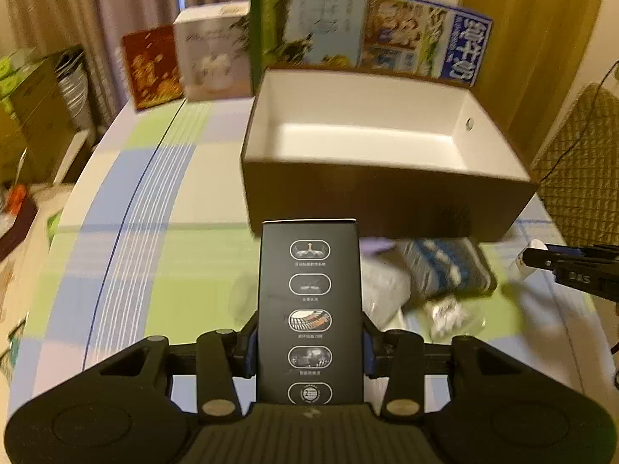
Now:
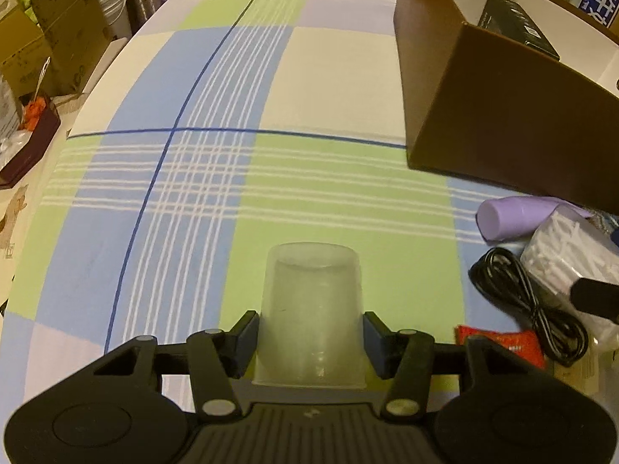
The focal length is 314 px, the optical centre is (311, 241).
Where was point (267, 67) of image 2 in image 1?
[176, 180]
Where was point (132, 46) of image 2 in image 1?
[94, 161]
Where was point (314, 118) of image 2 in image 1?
[201, 213]
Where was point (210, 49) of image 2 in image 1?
[143, 166]
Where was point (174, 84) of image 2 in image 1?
[121, 194]
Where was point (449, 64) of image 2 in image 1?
[245, 177]
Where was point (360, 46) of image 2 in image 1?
[239, 153]
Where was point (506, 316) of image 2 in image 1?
hidden
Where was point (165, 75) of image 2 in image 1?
[115, 186]
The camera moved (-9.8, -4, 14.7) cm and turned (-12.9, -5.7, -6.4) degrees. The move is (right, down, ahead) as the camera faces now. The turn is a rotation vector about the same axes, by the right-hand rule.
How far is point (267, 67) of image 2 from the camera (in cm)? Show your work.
In image 1: (176, 180)
Lens distortion: too large to triangulate
Estimated depth: about 26.1 cm
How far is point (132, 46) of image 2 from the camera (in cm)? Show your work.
In image 1: (94, 161)
Lens distortion: too large to triangulate
Estimated depth: about 28.6 cm
